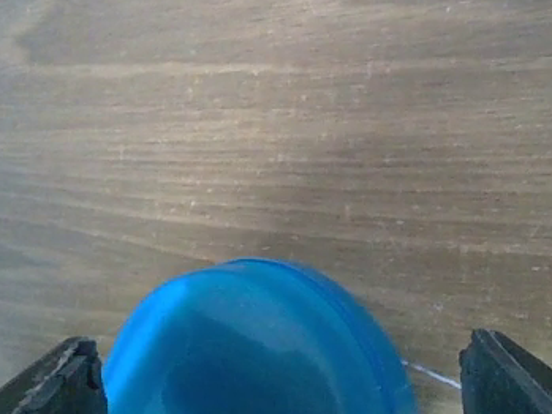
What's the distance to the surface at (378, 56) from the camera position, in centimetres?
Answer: around 13.2 centimetres
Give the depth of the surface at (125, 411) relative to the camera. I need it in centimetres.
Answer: around 11.1 centimetres
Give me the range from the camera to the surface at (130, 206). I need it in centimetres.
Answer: around 16.5 centimetres
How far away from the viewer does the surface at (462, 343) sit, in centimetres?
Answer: around 11.9 centimetres
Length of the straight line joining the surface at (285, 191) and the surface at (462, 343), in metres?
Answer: around 0.050 metres
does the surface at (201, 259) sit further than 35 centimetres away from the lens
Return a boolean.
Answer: false
